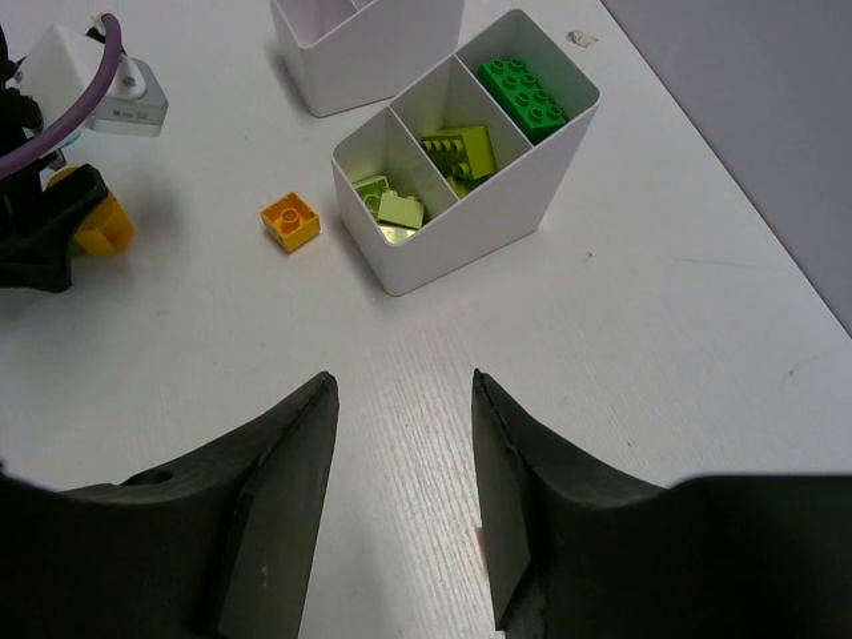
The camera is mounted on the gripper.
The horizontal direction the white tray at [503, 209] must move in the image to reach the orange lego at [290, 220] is left.
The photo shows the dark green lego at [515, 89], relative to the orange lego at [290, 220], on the right.
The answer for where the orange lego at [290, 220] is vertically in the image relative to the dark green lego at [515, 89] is down.
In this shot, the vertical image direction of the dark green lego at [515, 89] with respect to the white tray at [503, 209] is up.
